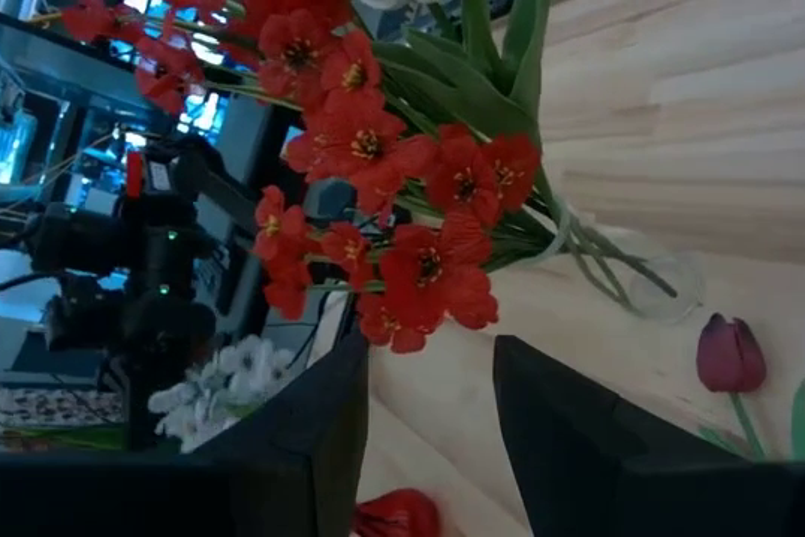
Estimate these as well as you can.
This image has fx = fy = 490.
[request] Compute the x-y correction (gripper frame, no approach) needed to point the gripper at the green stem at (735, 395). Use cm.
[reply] right: 20.2 centimeters and down: 12.0 centimeters
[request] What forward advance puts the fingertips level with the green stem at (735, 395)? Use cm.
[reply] around 15.4 centimeters
